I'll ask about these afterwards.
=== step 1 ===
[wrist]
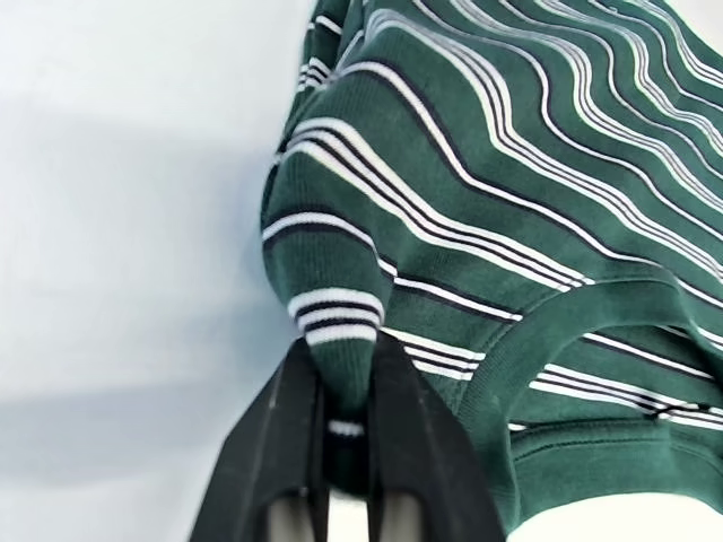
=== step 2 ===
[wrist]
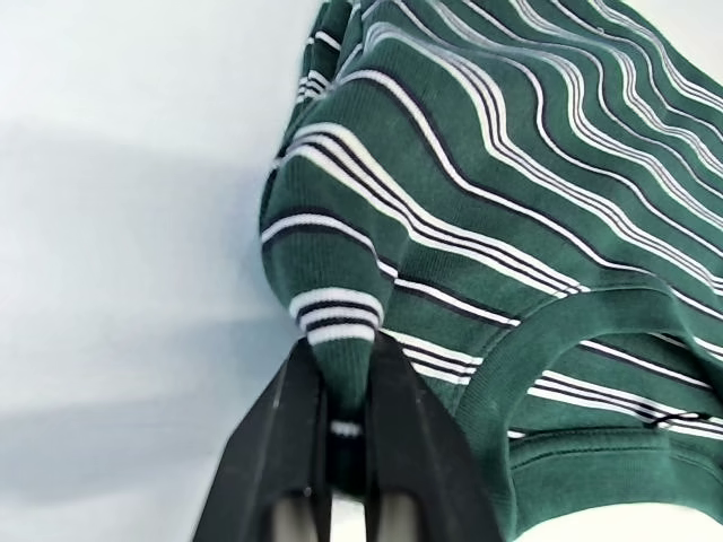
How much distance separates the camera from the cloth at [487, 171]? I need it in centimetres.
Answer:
12.4
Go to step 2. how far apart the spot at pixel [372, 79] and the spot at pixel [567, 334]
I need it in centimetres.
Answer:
11.4
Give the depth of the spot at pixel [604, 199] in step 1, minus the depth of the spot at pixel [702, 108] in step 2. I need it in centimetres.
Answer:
-4.6
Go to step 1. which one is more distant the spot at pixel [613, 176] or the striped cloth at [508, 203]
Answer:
spot at pixel [613, 176]
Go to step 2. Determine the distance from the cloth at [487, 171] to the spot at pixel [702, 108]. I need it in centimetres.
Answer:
17.8
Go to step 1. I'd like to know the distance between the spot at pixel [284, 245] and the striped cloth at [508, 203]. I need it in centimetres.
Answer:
9.0
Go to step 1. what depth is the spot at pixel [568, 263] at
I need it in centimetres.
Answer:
13.8
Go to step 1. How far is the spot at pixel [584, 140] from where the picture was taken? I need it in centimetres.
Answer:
14.7
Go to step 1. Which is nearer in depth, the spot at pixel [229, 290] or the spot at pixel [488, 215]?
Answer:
spot at pixel [229, 290]
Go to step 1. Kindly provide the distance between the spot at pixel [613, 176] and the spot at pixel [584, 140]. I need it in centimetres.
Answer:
2.2
